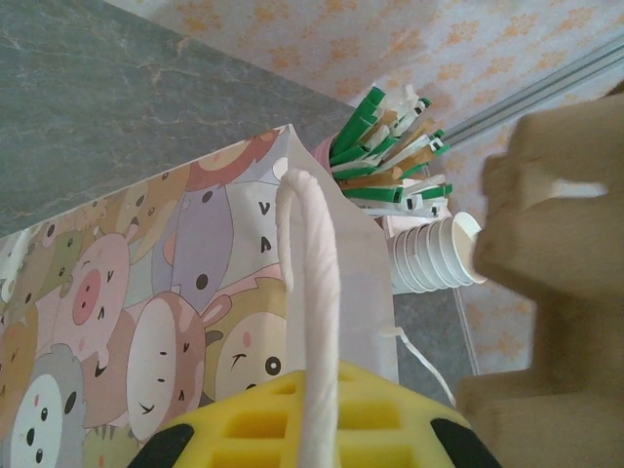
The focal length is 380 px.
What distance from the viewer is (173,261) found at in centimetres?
15.9

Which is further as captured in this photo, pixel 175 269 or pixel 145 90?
pixel 145 90

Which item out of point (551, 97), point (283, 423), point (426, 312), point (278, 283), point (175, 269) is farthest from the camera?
point (551, 97)

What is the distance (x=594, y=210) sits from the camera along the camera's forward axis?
0.131 metres

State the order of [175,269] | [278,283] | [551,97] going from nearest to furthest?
[278,283], [175,269], [551,97]

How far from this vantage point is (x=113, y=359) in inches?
6.27

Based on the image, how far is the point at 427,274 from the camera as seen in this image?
467mm

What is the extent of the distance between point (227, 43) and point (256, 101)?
89 mm

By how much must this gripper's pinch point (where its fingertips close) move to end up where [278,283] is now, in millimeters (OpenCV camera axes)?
(-11, -18, 39)

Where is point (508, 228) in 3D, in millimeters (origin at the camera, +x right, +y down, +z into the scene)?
(78, -2, 147)

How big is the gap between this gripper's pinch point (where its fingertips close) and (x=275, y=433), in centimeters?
2.6

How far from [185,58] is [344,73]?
27.3 centimetres

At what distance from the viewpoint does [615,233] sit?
0.126 metres

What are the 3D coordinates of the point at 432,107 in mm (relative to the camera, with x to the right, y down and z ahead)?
(263, -268, 804)

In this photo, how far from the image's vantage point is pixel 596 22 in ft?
2.071

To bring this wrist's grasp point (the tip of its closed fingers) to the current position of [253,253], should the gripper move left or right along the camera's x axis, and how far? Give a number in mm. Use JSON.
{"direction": "left", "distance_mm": 21}

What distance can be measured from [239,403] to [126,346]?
0.352 feet

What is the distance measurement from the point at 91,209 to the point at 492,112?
84.7 centimetres

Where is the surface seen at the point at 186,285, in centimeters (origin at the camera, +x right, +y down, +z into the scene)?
(-4.7, 2.0, 15.0)

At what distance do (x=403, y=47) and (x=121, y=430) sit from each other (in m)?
0.645

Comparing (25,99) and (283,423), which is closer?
(283,423)

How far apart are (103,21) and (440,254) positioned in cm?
47.8

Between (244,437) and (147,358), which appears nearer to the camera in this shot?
(244,437)

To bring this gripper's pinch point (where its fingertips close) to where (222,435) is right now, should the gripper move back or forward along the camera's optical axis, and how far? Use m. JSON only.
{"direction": "back", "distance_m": 0.032}

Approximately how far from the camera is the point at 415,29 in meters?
0.583

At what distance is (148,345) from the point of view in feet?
0.492

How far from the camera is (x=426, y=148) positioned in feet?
1.191
